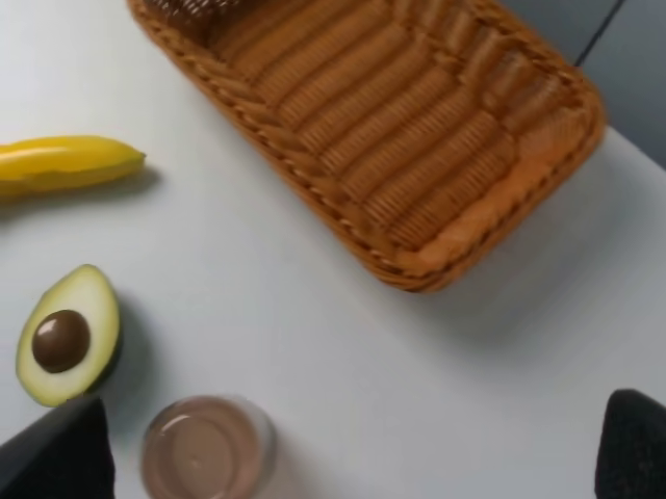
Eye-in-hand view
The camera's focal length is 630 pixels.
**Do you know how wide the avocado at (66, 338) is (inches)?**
3.0 in

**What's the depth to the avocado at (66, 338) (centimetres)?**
39.1 cm

